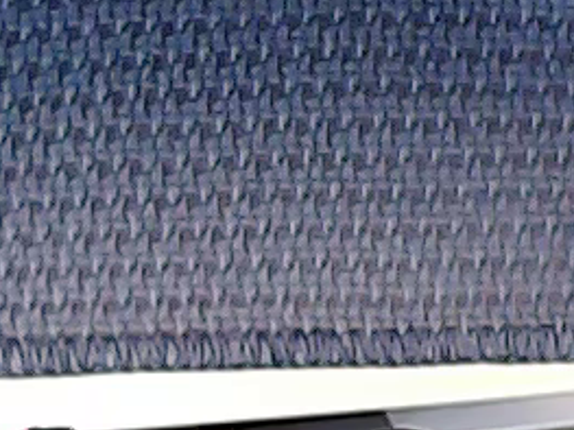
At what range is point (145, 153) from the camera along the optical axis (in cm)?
30.8

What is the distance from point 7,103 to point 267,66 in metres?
0.056

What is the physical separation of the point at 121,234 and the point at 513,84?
3.60 inches

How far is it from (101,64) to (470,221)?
0.087 m

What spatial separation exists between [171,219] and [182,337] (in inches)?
1.03

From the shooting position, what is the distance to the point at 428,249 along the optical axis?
0.316 m

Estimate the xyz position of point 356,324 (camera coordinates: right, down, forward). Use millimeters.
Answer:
(15, 24, 316)

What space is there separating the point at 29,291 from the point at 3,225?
15mm

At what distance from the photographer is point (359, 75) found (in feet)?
1.015

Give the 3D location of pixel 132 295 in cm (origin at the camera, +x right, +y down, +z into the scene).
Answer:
(-3.4, 1.8, 31.3)

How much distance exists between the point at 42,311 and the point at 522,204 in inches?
4.24

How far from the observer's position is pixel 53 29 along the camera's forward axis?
0.305 metres

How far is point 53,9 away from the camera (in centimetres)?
30.5

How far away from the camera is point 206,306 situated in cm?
31.5

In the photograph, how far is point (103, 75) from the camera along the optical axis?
30.6 centimetres

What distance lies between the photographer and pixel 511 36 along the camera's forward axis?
31.0cm

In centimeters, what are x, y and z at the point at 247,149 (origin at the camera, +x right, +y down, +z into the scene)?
(-0.8, -1.4, 30.9)

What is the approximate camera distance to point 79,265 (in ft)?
1.021
